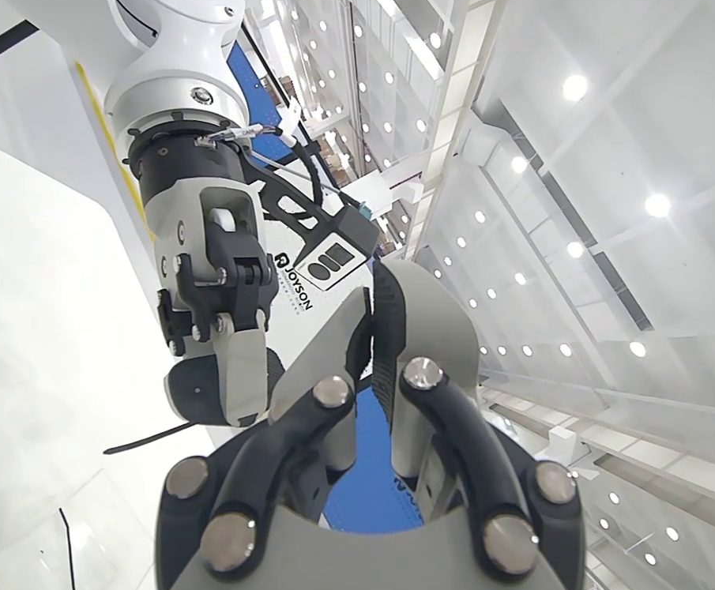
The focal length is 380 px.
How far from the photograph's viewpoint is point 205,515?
0.226ft

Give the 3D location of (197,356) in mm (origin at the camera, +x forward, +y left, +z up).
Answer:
(218, 85, -32)

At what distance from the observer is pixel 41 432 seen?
35.9cm

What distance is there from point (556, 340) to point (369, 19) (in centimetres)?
420.8

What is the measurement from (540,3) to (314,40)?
11.398ft

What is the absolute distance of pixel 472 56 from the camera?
10.164ft

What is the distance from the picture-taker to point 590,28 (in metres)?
2.368

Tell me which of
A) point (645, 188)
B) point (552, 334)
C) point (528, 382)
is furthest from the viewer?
point (528, 382)

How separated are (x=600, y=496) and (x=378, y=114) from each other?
5.508 meters

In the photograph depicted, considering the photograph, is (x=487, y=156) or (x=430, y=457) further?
(x=487, y=156)

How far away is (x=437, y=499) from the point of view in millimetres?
79

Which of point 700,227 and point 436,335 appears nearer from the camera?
point 436,335

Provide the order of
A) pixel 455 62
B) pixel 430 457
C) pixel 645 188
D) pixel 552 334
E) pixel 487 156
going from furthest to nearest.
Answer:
1. pixel 552 334
2. pixel 487 156
3. pixel 455 62
4. pixel 645 188
5. pixel 430 457

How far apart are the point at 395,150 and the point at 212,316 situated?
213.81 inches

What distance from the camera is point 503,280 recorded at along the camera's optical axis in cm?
486.7

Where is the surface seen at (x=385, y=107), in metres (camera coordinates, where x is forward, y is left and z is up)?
(4.842, -0.357, 2.480)

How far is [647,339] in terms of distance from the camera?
126.59 inches

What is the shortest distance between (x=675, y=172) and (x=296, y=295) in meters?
2.670

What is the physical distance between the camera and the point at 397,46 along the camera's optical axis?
366.7 cm

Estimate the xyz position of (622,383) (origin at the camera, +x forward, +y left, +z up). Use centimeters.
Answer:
(379.3, -268.0, -90.7)

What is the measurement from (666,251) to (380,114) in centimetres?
380.7

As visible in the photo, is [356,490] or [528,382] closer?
[356,490]

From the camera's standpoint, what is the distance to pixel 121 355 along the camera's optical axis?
52.1cm
